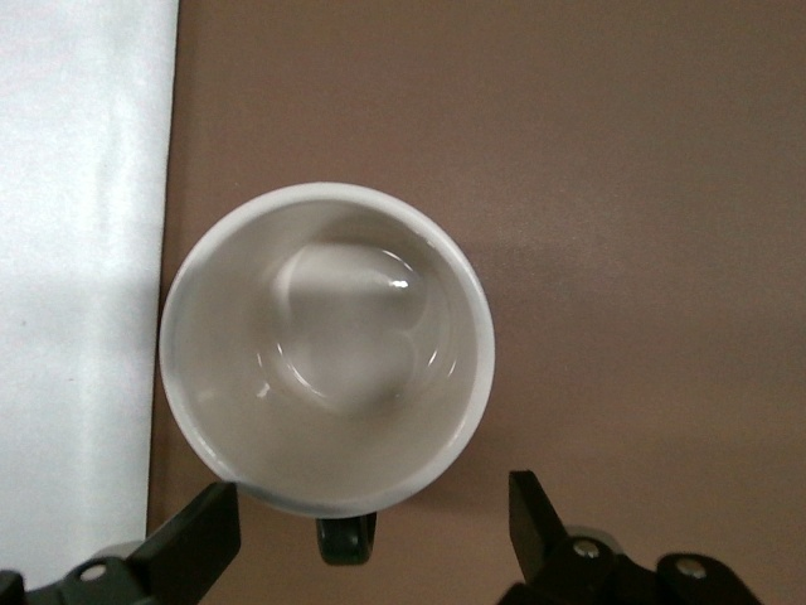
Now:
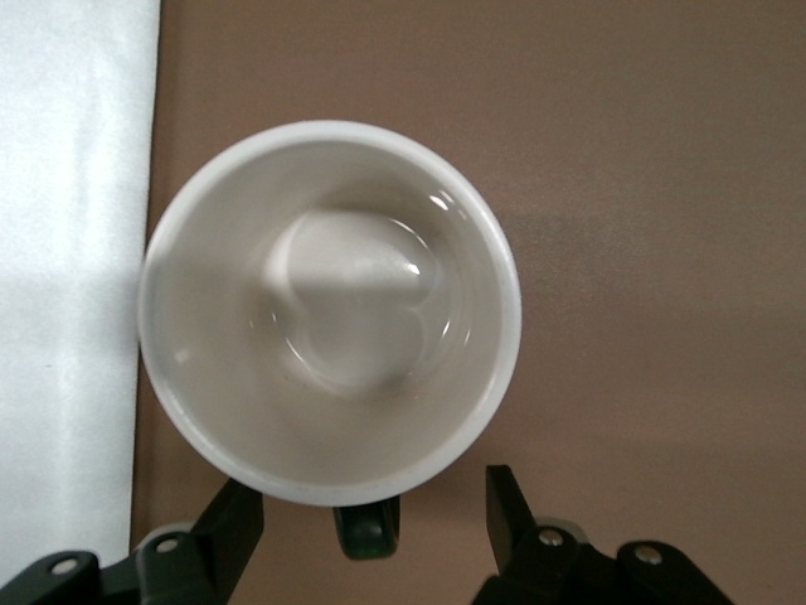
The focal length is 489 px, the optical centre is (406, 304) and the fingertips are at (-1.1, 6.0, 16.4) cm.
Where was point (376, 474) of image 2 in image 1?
[366, 488]
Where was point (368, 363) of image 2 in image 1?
[361, 383]
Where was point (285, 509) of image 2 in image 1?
[281, 518]
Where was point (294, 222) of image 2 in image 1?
[296, 253]
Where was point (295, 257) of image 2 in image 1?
[297, 284]
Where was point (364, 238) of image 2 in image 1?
[360, 268]
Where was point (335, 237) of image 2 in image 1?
[333, 267]
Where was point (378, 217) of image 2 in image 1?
[373, 247]
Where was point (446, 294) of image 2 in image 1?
[435, 318]
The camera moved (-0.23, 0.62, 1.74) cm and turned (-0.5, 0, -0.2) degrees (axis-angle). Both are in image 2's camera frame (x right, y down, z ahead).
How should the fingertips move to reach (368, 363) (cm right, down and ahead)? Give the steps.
Match in image 1: (361, 383)
Lens distortion: small, but the parallax is too slight for a reliable depth
Depth by eye ≈ 20.3 cm
Right of the camera = (x - centre x) * depth / focal length = (368 - 406) * 20.3 / 489 = -1.6 cm
Down from the camera = (y - centre y) * depth / focal length = (363 - 304) * 20.3 / 489 = 2.4 cm
From the fingertips = (right, down, depth) - fingertips = (-1.6, 2.4, 20.3) - (-1.1, 6.0, 16.4) = (-0.5, -3.6, 3.9) cm
If I closed now, would that point be between the fingertips? no
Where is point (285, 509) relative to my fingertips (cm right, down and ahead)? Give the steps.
Match in image 1: (281, 518)
Lens distortion: small
Without the rotation = (281, 518) rotated by (0.5, 0, 0.2) degrees = (281, 512)
Shift in x = 281 - 285 = -4 px, too small to triangulate
Depth by eye ≈ 21.0 cm
Right of the camera = (x - centre x) * depth / focal length = (285 - 406) * 21.0 / 489 = -5.2 cm
Down from the camera = (y - centre y) * depth / focal length = (509 - 304) * 21.0 / 489 = 8.8 cm
From the fingertips = (right, down, depth) - fingertips = (-5.2, 8.8, 21.0) - (-1.1, 6.0, 16.4) = (-4.1, 2.8, 4.6) cm
If I closed now, would that point be between the fingertips? no
